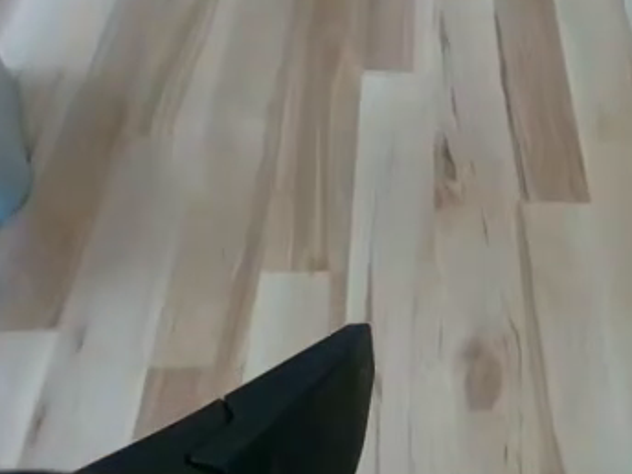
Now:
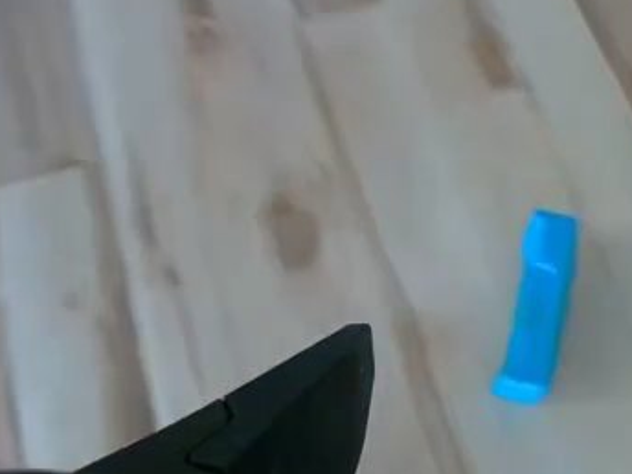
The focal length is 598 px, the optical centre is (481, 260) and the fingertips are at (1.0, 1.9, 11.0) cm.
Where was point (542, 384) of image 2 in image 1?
out of view
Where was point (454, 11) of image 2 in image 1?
out of view
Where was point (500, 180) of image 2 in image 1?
out of view
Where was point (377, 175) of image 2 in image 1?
[558, 346]
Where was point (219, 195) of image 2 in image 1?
[428, 326]
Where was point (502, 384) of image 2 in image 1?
out of view
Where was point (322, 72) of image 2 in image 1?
[531, 248]
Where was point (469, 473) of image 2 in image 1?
out of view
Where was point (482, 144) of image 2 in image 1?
out of view
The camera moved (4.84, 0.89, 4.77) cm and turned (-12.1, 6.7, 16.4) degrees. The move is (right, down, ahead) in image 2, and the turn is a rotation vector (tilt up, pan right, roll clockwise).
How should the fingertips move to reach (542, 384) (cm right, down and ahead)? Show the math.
Same point in image 1: out of view, so can't triangulate
Depth by eye ≈ 18.9 cm
Right of the camera = (x − centre x) × depth ÷ focal length = (542 − 481) × 18.9 ÷ 598 = 1.9 cm
Down from the camera = (y − centre y) × depth ÷ focal length = (384 − 260) × 18.9 ÷ 598 = 3.9 cm
From the fingertips = (right, down, depth) − fingertips = (1.9, 3.9, 18.9) − (1.0, 1.9, 11.0) = (0.9, 2.0, 7.9) cm
Would closing now pinch that exact spot? no
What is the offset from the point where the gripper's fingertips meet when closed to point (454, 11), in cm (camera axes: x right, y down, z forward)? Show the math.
Same point in image 1: out of view, so can't triangulate
Depth by eye ≈ 28.0 cm
Right of the camera = (x − centre x) × depth ÷ focal length = (454 − 481) × 28.0 ÷ 598 = -1.3 cm
Down from the camera = (y − centre y) × depth ÷ focal length = (11 − 260) × 28.0 ÷ 598 = -11.7 cm
From the fingertips = (right, down, depth) − fingertips = (-1.3, -11.7, 28.0) − (1.0, 1.9, 11.0) = (-2.3, -13.6, 17.0) cm
Would closing now pinch that exact spot? no
